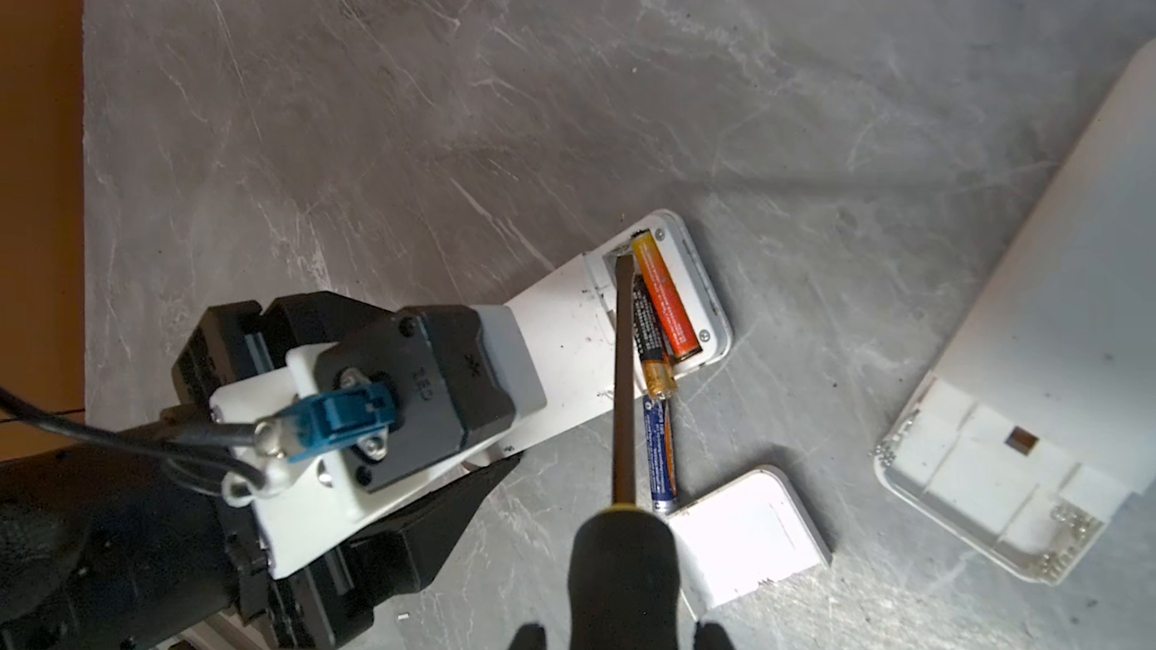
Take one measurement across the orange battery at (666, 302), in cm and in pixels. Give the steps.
Actual size ≈ 4.6 cm
Opposite edges: (638, 233), (689, 357)
Size in pixels = √((689 - 638)² + (357 - 233)²) = 134 px
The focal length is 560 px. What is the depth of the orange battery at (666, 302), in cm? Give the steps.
Distance = focal length · actual size / size in pixels = 560 · 4.6 / 134 = 19.2 cm
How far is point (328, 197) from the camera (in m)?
0.316
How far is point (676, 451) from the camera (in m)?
0.218
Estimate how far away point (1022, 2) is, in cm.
15.7
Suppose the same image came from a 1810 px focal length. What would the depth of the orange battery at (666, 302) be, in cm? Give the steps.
Distance = focal length · actual size / size in pixels = 1810 · 4.6 / 134 = 62.1 cm
